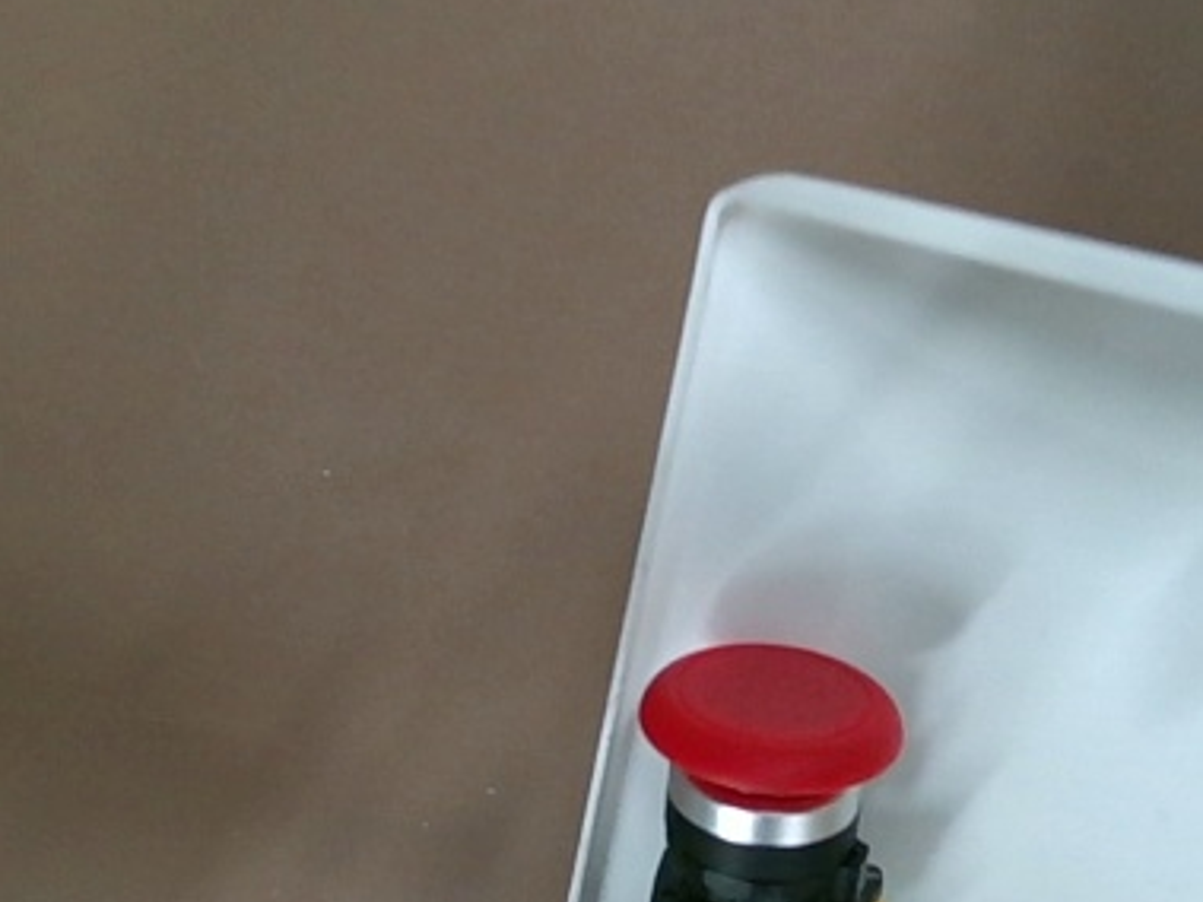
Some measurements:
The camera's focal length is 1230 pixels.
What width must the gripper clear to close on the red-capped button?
Roughly 4 cm

